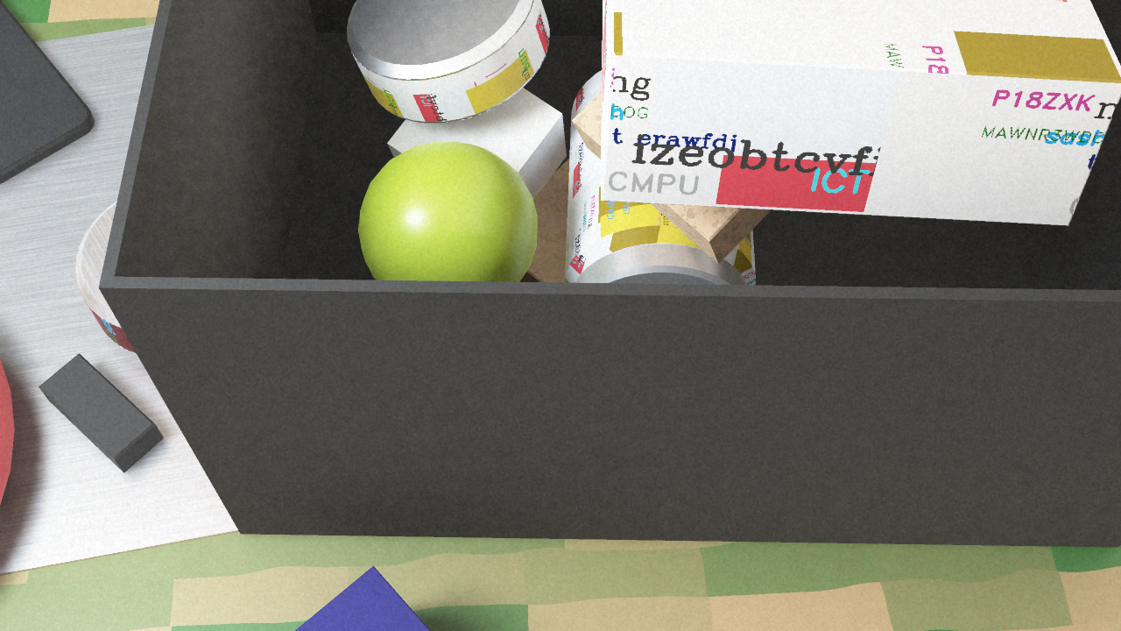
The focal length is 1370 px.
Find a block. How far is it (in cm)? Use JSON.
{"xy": [102, 413], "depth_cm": 63.6}
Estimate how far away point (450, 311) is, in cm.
44.3
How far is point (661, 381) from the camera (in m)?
0.48
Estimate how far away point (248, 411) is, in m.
0.51
